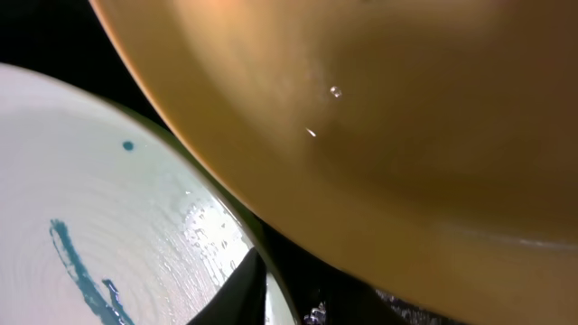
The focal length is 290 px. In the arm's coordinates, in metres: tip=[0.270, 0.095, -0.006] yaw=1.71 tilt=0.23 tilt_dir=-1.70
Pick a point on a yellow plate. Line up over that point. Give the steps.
Yellow plate: pixel (390, 144)
Spot straight below the gripper: (285, 268)
Offset right in the image ~ 0.027 m
Offset up in the image ~ 0.044 m
Image right, in the arm's axes = (cos(yaw), sin(yaw)) = (cos(1.71), sin(1.71)) = (-0.139, 0.990)
Image up, in the arm's axes = (-sin(yaw), cos(yaw)) = (-0.990, -0.139)
Move = offset right * image right + offset up * image up = 0.027 * (-0.139, 0.990) + 0.044 * (-0.990, -0.139) = (-0.047, 0.021) m
New position = tip + move = (0.270, 0.095) + (-0.047, 0.021) = (0.223, 0.116) m
Distance to move = sqrt((-0.047)**2 + 0.021**2) = 0.051 m
Lined up before the move (within 0.02 m)? 0.051 >= 0.02, so no
